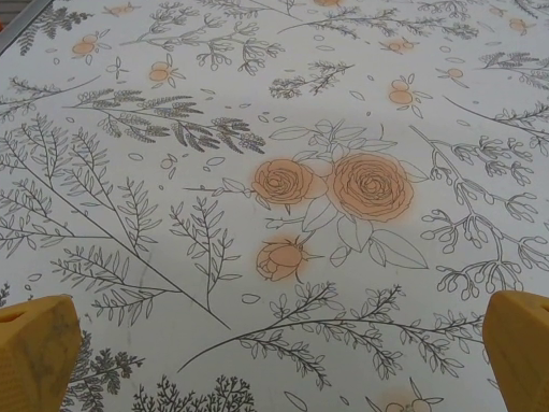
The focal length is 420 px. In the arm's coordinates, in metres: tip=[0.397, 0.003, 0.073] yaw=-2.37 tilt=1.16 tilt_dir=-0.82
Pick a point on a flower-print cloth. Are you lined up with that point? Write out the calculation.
Flower-print cloth: at (279, 146)
Spot straight below the gripper: (276, 387)
Error right in the picture ≈ 0.003 m
Error up in the picture ≈ 0.109 m
Picture right, in the arm's axes = (cos(yaw), sin(yaw)) = (cos(-2.37), sin(-2.37)) = (-0.717, -0.697)
Picture up, in the arm's axes = (-sin(yaw), cos(yaw)) = (0.697, -0.717)
Move = error right × picture right + error up × picture up = 0.003 × (-0.717, -0.697) + 0.109 × (0.697, -0.717) = (0.074, -0.080) m
Goal = tip + move = (0.397, 0.003) + (0.074, -0.080) = (0.471, -0.077) m
Distance to move = √(0.074² + (-0.080)²) = 0.109 m
Lined up (within 0.02 m)? 0.109 ≥ 0.02, so no
